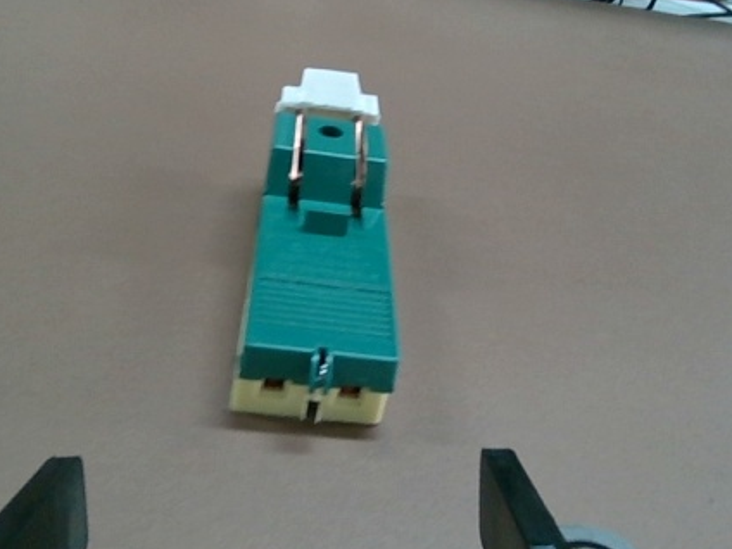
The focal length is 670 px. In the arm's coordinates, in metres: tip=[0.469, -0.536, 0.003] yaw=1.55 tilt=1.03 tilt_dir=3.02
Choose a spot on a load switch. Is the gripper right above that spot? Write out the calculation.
Load switch: pixel (321, 268)
Going straight down, the gripper lands at: (280, 492)
Gap right in the picture ≈ 0.007 m
Gap up in the picture ≈ 0.056 m
Picture right, in the arm's axes = (cos(yaw), sin(yaw)) = (cos(1.55), sin(1.55)) = (0.021, 1.000)
Picture up, in the arm's axes = (-sin(yaw), cos(yaw)) = (-1.000, 0.021)
Move = gap right × picture right + gap up × picture up = 0.007 × (0.021, 1.000) + 0.056 × (-1.000, 0.021) = (-0.056, 0.008) m
New position = tip + move = (0.469, -0.536) + (-0.056, 0.008) = (0.413, -0.528) m
Length of the move = √((-0.056)² + 0.008²) = 0.057 m
Lined up (within 0.02 m)? 0.057 ≥ 0.02, so no
